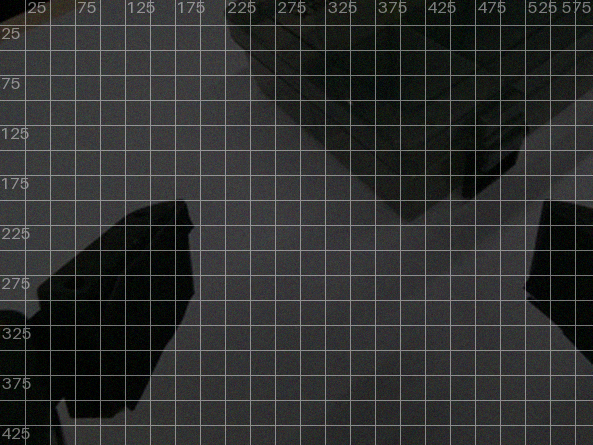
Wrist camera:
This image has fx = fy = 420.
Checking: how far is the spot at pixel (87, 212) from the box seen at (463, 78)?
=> 0.181 m.
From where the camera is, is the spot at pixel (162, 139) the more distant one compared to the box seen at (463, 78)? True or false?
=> True.
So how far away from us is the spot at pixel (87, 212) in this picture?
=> 0.213 m.
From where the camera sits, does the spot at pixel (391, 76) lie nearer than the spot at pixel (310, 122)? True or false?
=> True.
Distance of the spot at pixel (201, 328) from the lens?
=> 0.163 m.
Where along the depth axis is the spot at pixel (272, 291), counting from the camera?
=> 0.165 m.
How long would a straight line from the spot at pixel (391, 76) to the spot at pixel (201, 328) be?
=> 0.120 m.
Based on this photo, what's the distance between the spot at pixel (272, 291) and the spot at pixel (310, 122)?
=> 0.083 m.
